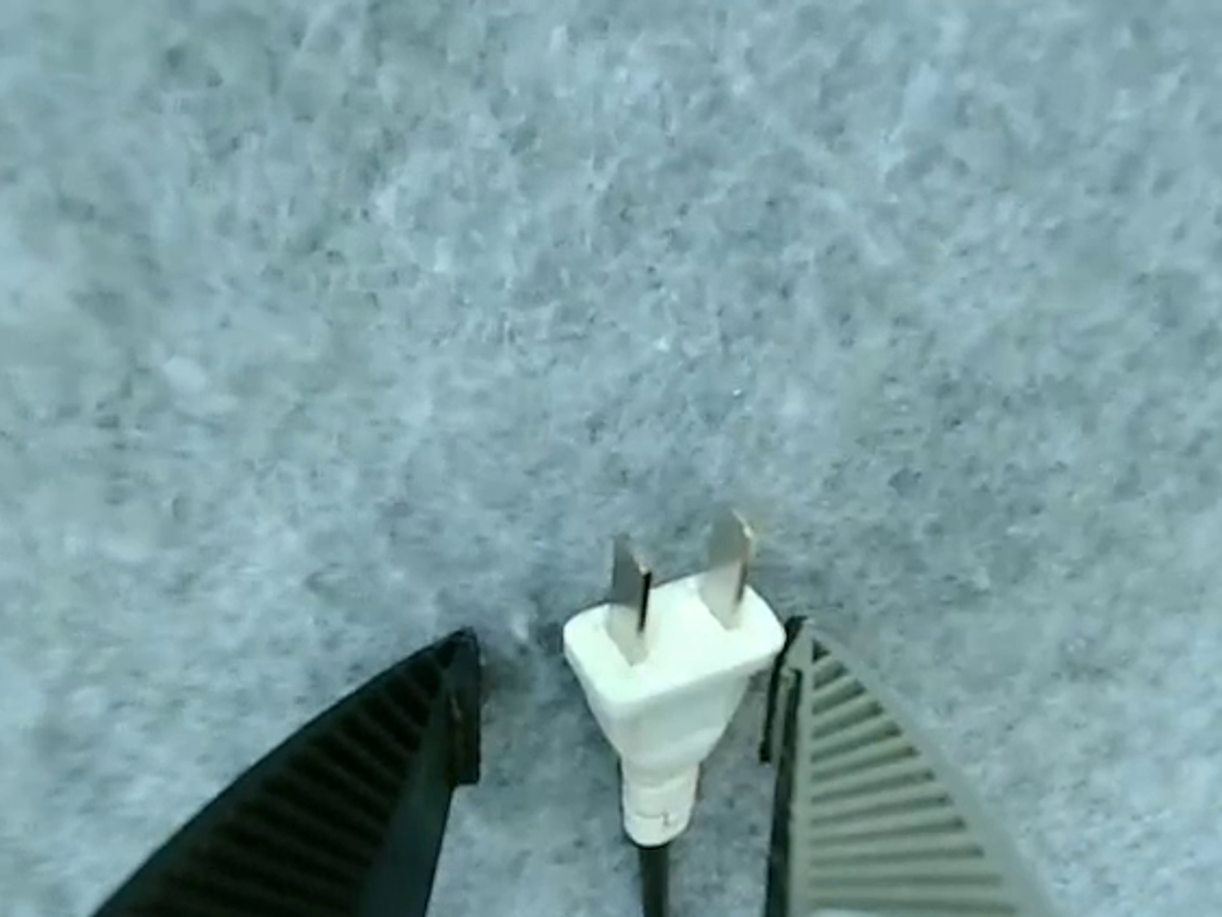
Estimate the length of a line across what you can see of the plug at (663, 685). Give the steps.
True size ≈ 2.4 cm
Opposite edges: (591, 709), (783, 647)
Apparent size = √((783 - 591)² + (709 - 647)²) = 202 px
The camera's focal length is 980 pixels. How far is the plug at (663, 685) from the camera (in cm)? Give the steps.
Depth = focal length × true size / apparent size = 980 × 2.4 / 202 = 11.6 cm
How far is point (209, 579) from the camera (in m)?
0.104
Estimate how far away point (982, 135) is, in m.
0.097
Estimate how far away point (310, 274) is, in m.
0.089
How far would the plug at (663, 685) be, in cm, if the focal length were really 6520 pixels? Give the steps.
Depth = focal length × true size / apparent size = 6520 × 2.4 / 202 = 77.5 cm
